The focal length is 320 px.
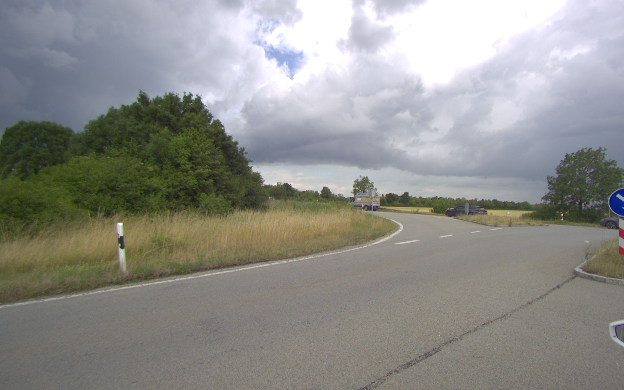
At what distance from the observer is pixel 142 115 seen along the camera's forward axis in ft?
84.7

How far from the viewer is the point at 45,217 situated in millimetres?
11483

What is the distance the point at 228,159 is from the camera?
99.5 ft

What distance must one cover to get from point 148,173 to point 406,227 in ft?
51.2

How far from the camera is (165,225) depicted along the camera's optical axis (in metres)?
10.5

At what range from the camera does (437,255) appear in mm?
8443

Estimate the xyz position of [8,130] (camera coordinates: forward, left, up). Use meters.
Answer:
(32.06, 30.68, 6.42)

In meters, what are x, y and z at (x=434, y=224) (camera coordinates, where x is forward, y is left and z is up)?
(18.71, -7.02, -1.51)

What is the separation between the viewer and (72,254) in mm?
7115

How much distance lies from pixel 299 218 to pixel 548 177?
39667mm

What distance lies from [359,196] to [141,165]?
3573 cm

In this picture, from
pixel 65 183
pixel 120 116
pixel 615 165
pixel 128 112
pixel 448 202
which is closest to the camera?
pixel 65 183

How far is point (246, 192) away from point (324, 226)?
15644 mm

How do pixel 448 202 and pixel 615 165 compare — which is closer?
pixel 615 165

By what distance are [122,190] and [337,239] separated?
12138 millimetres

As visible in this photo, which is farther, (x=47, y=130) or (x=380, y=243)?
(x=47, y=130)

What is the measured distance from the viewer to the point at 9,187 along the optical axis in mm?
11961

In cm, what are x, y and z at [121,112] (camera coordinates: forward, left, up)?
(2643, 1598, 674)

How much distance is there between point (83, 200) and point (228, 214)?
21.0ft

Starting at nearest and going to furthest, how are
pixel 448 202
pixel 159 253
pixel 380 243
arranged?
1. pixel 159 253
2. pixel 380 243
3. pixel 448 202

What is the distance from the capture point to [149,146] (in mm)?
20804

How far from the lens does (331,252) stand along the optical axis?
895cm

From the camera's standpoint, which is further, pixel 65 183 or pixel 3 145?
pixel 3 145
